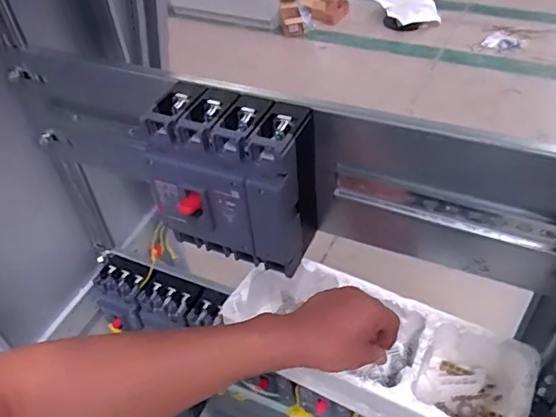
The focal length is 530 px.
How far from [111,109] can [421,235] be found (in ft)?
1.154

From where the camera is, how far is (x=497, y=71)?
2.583 m

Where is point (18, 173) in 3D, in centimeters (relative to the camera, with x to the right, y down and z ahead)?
(-35.3, -4.8, 71.4)

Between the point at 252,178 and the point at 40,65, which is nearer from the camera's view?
the point at 252,178

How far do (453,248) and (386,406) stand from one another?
186 millimetres

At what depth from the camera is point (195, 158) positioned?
466 mm

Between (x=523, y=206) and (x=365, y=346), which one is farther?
(x=365, y=346)

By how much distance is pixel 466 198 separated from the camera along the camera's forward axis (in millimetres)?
456

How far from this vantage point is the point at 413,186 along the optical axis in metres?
0.472

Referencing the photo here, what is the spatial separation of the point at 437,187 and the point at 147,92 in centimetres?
29.2

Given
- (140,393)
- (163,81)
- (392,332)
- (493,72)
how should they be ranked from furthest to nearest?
(493,72) > (392,332) > (163,81) > (140,393)

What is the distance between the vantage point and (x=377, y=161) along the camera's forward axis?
0.477m

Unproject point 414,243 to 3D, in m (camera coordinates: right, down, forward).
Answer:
(0.136, 0.034, 0.522)

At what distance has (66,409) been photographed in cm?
38.5

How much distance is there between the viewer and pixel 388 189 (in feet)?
1.595

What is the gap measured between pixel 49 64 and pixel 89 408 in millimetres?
374

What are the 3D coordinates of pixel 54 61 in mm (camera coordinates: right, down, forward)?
(-241, -160, 567)

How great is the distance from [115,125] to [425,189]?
0.345 m

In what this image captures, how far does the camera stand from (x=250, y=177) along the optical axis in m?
0.445

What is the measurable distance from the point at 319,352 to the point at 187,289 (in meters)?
0.322

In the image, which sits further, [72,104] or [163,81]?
[72,104]

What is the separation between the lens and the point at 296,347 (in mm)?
465

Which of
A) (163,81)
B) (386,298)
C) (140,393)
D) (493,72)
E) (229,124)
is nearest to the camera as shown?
(140,393)
